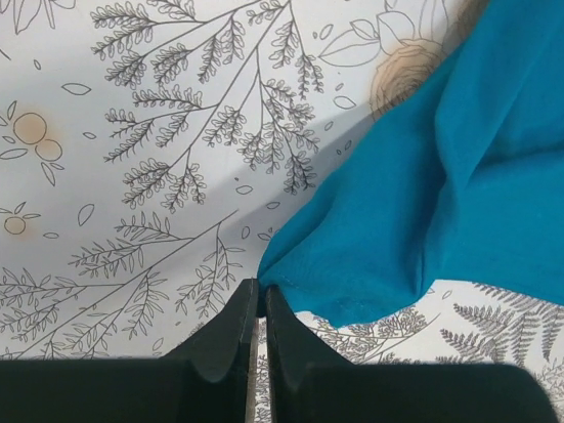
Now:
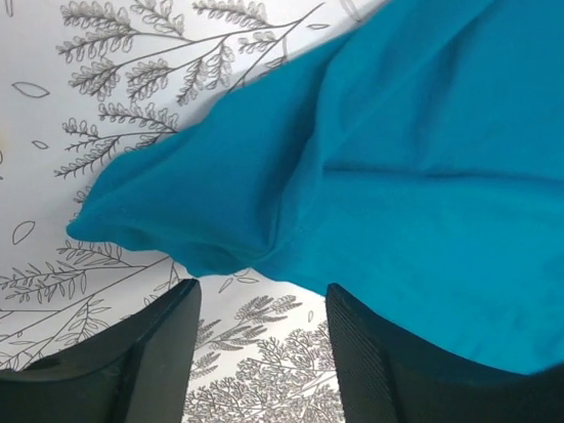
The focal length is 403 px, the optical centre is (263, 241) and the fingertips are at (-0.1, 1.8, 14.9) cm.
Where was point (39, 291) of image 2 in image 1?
[105, 267]
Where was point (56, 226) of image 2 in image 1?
[111, 207]
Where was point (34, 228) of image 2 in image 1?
[94, 210]
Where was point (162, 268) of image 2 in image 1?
[207, 239]
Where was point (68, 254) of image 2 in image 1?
[124, 231]
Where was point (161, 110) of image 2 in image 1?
[186, 89]
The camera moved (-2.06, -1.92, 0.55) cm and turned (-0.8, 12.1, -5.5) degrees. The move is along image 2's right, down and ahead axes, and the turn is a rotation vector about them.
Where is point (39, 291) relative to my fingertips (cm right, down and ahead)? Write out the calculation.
Same point in image 1: (105, 267)
Lens distortion: small
Without the rotation = (105, 267) rotated by (0.8, -12.1, 5.5) degrees = (-5, 243)
Parallax in y = 243 - 291 = -48 px
Pixels from centre = 243 - 241 = 2 px
Depth = (focal length * move down - pixels from centre * move ahead) / parallax = (403 * (-1.92) - 2 * 0.55) / (-48) = (-773.76 - 1.1) / (-48) = -774.86 / (-48) = 16.1 cm
Right of the camera = (x - centre x) * depth / focal length = (39 - 263) * 16.1 / 403 = -8.9 cm
Down from the camera = (y - centre y) * depth / focal length = (291 - 241) * 16.1 / 403 = 2.0 cm
Offset = (right, down, depth) - fingertips = (-8.9, 2.0, 16.1) - (-0.1, 1.8, 14.9) = (-8.8, 0.2, 1.2) cm
Would the fingertips close on that exact spot? no
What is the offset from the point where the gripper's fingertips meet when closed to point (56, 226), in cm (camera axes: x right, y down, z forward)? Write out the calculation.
Same point in image 1: (111, 207)
Lens distortion: small
Without the rotation = (111, 207) rotated by (0.8, -12.1, 5.5) degrees = (8, 177)
Parallax in y = 177 - 226 = -49 px
Pixels from centre = 177 - 241 = -64 px
Depth = (focal length * move down - pixels from centre * move ahead) / parallax = (403 * (-1.92) - (-64) * 0.55) / (-49) = (-773.76 - (-35.2)) / (-49) = -738.56 / (-49) = 15.1 cm
Right of the camera = (x - centre x) * depth / focal length = (56 - 263) * 15.1 / 403 = -7.8 cm
Down from the camera = (y - centre y) * depth / focal length = (226 - 241) * 15.1 / 403 = -0.6 cm
Offset = (right, down, depth) - fingertips = (-7.8, -0.6, 15.1) - (-0.1, 1.8, 14.9) = (-7.7, -2.4, 0.2) cm
Would the fingertips close on that exact spot? no
